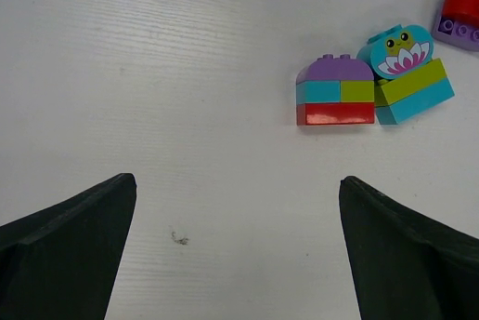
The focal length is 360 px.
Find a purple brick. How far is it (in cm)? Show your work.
Location: (327, 68)
Endpoints: (304, 69), (369, 66)
Size in the image = sqrt((369 - 304)**2 + (69 - 66)**2) = 65 px
True size ~ 5.8 cm
Depth = focal length * true size / size in the image = 360 * 5.8 / 65 = 32.1 cm
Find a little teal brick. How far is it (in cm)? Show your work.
Location: (310, 91)
Endpoints: (297, 93), (340, 91)
Size in the image = sqrt((340 - 297)**2 + (93 - 91)**2) = 43 px
True size ~ 3.8 cm
Depth = focal length * true size / size in the image = 360 * 3.8 / 43 = 31.8 cm
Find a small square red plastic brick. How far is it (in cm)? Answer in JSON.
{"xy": [475, 3], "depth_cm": 32.0}
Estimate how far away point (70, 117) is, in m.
0.314
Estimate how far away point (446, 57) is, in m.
0.358
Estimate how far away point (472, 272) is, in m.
0.060
